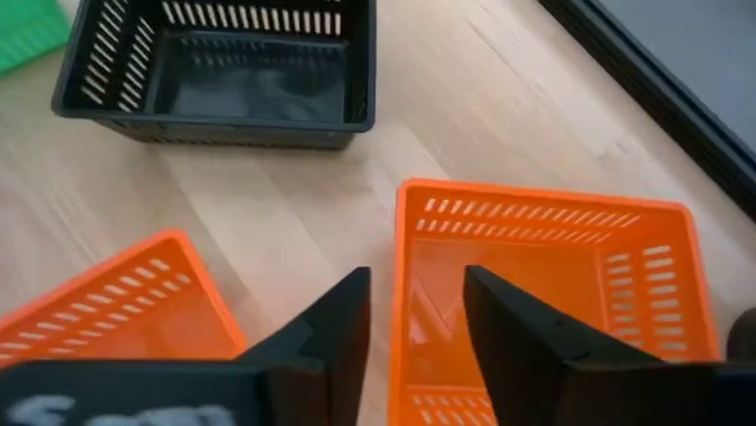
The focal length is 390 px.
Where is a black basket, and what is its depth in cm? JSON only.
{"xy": [190, 71], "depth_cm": 24.1}
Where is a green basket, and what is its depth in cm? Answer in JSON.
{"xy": [36, 30], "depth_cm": 22.3}
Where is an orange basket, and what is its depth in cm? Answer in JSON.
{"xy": [597, 252], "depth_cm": 23.2}
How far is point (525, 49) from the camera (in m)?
0.27
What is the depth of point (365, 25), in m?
0.21
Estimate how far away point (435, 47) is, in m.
0.27
